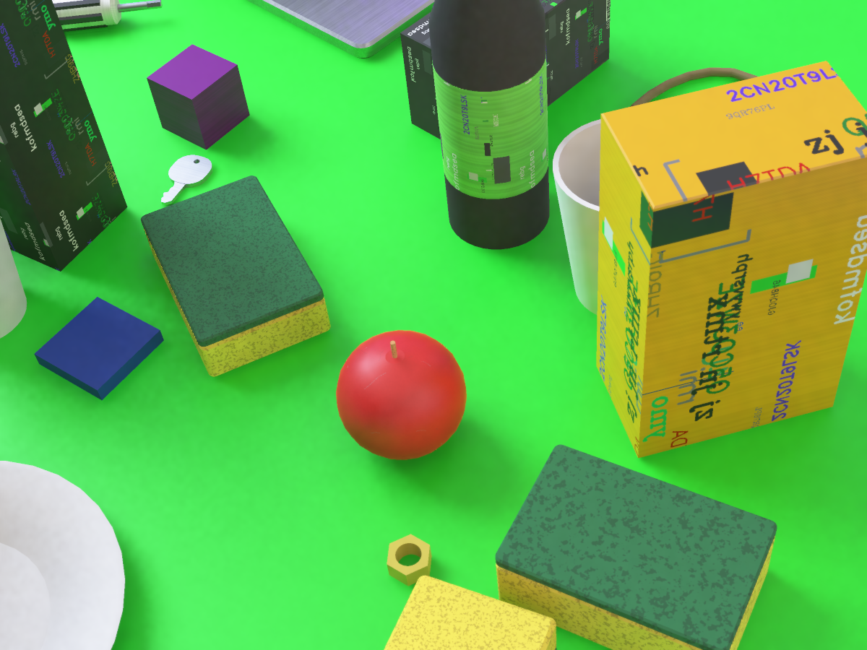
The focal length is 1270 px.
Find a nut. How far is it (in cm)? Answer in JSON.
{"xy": [406, 549], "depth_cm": 60.1}
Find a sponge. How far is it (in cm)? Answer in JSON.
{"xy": [235, 275], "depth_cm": 69.3}
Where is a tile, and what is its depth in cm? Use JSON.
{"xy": [99, 347], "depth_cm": 69.8}
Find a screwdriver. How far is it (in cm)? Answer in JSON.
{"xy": [96, 12], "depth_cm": 90.0}
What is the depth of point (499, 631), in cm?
54.2
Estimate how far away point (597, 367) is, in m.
0.668
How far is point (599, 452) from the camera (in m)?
0.634
